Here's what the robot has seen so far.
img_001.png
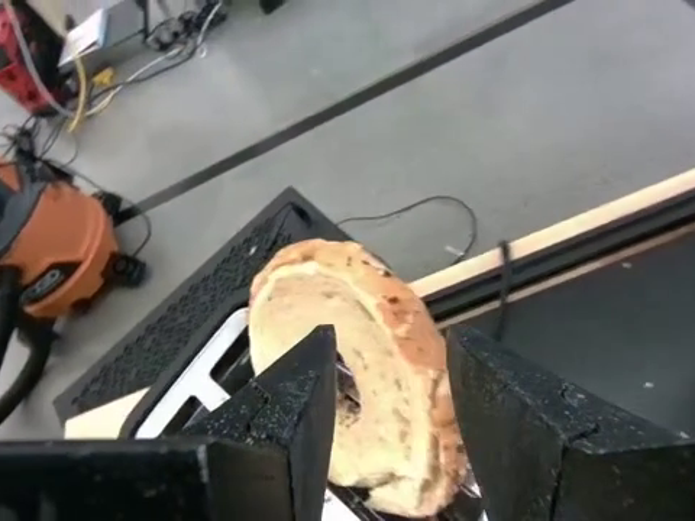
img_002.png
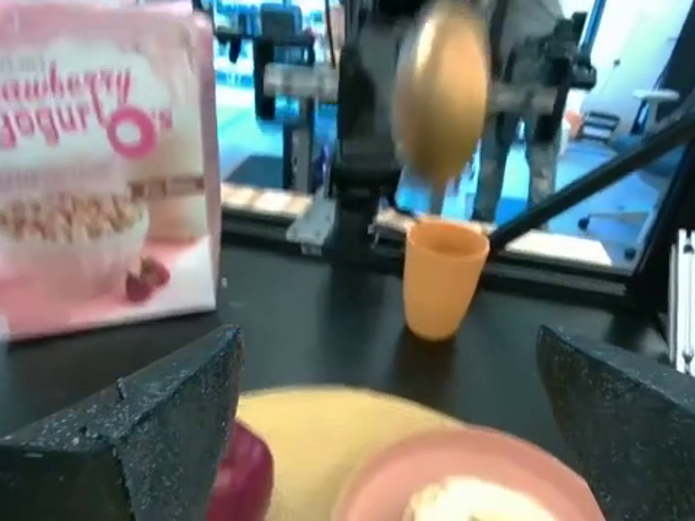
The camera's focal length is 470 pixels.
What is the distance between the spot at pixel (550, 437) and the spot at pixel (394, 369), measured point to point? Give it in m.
0.14 m
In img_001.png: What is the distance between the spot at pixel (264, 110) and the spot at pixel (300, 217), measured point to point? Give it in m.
1.26 m
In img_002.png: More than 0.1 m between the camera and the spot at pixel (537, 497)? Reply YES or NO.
YES
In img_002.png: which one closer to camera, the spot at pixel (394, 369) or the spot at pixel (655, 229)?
the spot at pixel (394, 369)
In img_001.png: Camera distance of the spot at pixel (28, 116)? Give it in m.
2.56 m
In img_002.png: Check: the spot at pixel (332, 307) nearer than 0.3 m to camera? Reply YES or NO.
NO
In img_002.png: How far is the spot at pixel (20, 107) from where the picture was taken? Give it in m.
0.35 m
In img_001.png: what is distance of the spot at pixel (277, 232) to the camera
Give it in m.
0.85 m
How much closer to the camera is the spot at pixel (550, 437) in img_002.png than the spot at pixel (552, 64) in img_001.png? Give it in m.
1.20 m
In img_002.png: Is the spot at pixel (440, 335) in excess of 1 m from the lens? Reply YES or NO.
NO
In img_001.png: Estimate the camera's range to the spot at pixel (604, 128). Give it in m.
1.40 m
